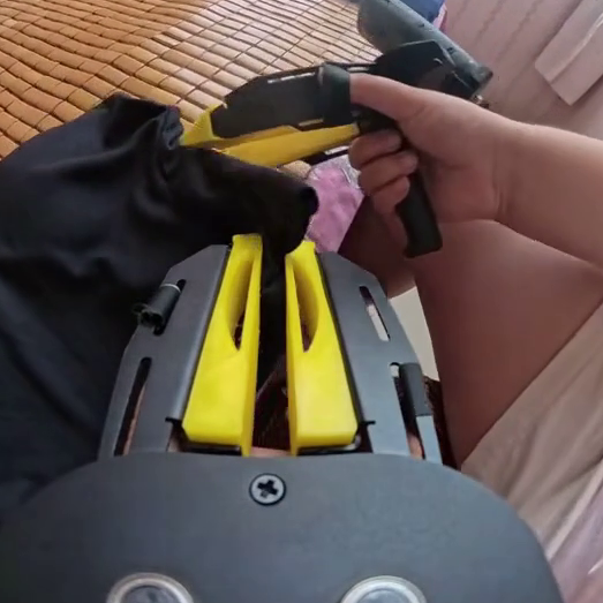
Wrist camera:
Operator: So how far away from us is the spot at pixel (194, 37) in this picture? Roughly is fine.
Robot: 36 centimeters.
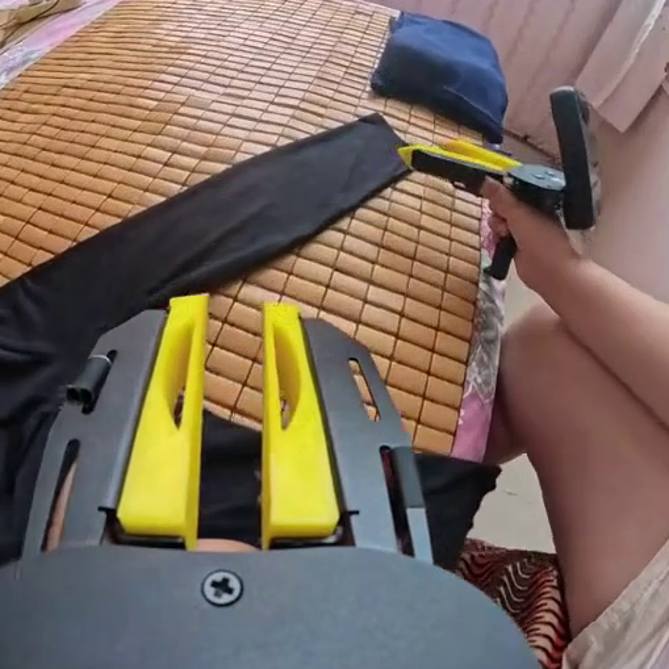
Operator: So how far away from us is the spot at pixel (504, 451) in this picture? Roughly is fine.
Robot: 42 centimeters.
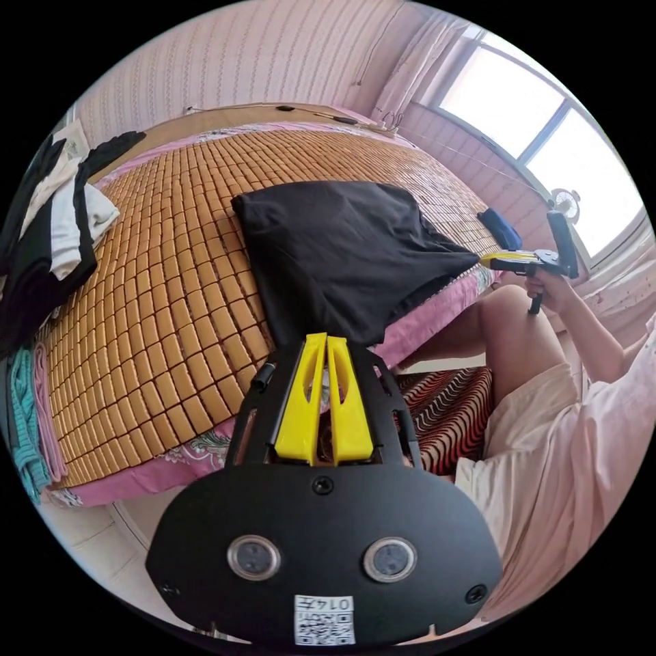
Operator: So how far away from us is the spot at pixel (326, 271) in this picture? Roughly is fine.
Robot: 32 centimeters.
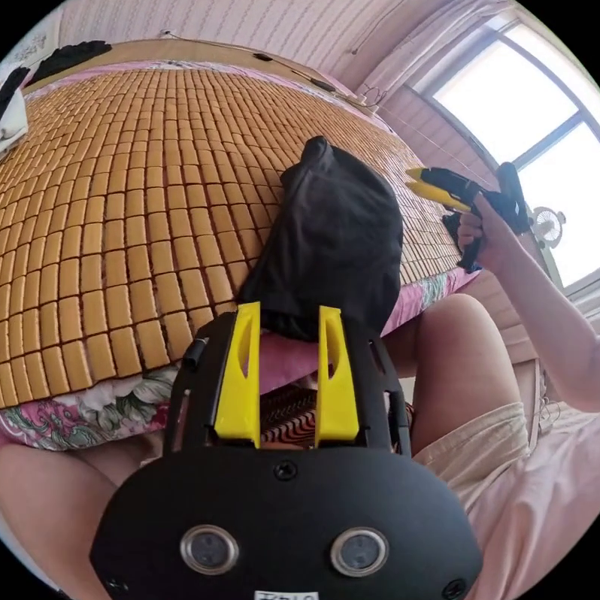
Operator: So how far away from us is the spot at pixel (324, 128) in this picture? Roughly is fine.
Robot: 58 centimeters.
